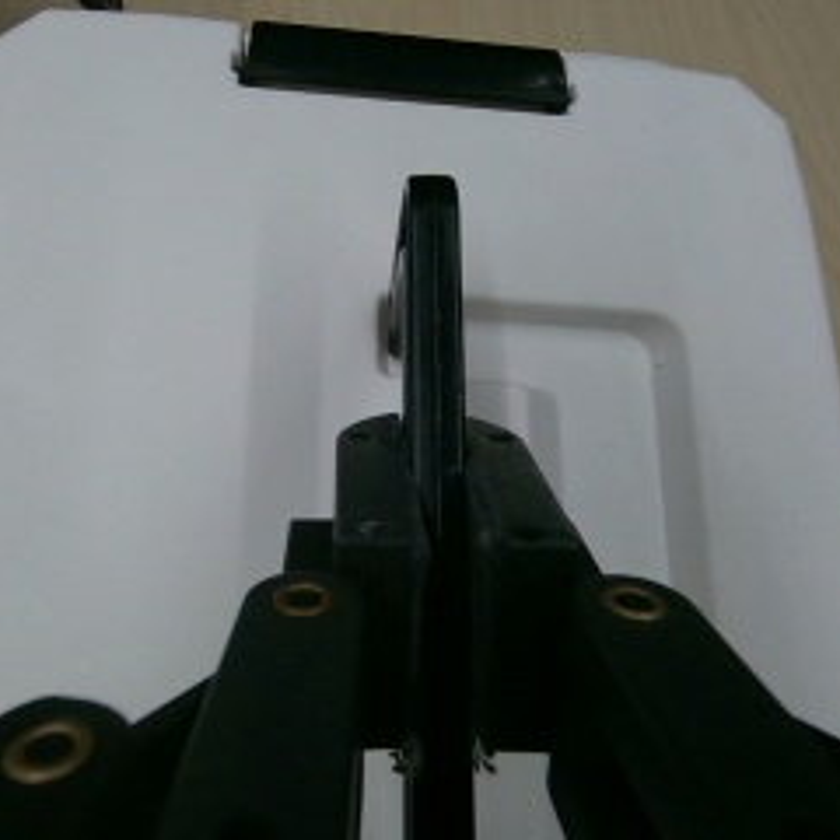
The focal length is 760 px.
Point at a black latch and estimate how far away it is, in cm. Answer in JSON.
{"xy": [400, 68], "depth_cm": 14.5}
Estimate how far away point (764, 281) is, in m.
0.145
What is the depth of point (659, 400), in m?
0.137
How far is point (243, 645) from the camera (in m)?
0.063
